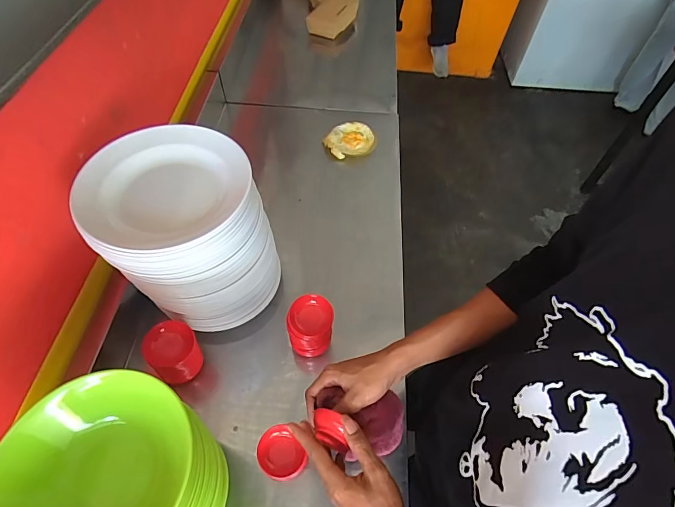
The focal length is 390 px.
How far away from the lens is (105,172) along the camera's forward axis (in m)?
0.514

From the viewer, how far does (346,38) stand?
138.6 centimetres

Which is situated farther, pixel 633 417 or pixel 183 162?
pixel 183 162

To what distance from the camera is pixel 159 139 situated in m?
0.561

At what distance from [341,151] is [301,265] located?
11.76 inches

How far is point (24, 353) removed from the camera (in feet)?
1.681

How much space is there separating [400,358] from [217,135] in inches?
15.79

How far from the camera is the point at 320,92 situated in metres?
1.788

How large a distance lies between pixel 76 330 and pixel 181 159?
265 mm

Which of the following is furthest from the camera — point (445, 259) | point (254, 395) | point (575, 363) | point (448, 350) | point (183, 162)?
point (445, 259)

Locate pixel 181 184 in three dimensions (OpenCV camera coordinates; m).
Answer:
(-0.221, -0.097, 0.551)

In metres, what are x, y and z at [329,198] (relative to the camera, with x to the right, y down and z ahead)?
(-0.021, -0.139, 0.987)

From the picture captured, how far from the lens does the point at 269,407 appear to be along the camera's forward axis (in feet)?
2.120

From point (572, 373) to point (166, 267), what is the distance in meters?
0.441

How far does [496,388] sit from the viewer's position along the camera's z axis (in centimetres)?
34.8

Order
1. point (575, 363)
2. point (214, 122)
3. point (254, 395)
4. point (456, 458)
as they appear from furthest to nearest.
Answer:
point (214, 122) > point (254, 395) > point (456, 458) > point (575, 363)

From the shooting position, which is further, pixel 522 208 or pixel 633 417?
pixel 522 208

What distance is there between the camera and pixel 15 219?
1.553ft

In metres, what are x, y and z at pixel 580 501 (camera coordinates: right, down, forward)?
(0.140, 0.142, 0.225)

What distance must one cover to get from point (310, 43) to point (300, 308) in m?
1.127

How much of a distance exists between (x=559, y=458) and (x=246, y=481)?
1.733 feet

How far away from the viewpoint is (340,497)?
42.0 centimetres

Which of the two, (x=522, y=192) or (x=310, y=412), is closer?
(x=310, y=412)
